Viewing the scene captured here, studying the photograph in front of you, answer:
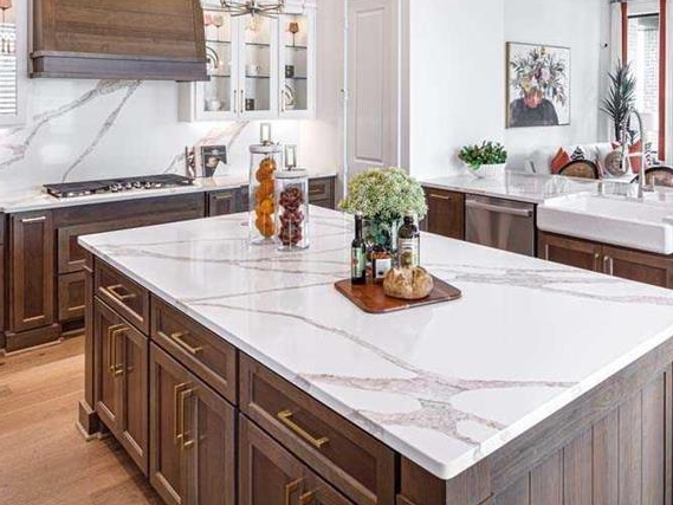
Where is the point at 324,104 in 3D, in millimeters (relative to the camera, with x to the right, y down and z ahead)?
(-86, -1198, 5200)

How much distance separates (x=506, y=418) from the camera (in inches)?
47.7

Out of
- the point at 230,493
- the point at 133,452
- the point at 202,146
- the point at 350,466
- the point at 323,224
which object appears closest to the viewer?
the point at 350,466

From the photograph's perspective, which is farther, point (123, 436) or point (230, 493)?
point (123, 436)

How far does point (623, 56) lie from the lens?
8867 millimetres

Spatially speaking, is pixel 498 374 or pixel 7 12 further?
pixel 7 12

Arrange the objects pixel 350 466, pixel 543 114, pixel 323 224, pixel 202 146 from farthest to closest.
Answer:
pixel 543 114, pixel 202 146, pixel 323 224, pixel 350 466

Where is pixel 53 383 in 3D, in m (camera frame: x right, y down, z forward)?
(-1.42, 0.65, 3.67)

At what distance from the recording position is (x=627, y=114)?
8.74 m

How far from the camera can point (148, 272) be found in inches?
91.7

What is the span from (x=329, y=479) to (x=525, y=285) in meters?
0.92

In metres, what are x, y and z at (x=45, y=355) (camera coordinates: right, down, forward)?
(-1.62, 0.56, 4.05)

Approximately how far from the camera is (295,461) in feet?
5.08

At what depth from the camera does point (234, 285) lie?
2.13m

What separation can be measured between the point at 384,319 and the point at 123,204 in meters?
2.92

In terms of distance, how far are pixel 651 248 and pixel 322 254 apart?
1614 mm

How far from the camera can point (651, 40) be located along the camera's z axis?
8.76m

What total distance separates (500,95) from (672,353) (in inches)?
141

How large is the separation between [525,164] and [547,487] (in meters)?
6.93

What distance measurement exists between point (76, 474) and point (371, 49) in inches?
126

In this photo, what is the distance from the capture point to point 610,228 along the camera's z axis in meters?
3.09

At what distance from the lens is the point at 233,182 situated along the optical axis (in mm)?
4723

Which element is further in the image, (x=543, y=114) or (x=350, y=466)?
(x=543, y=114)
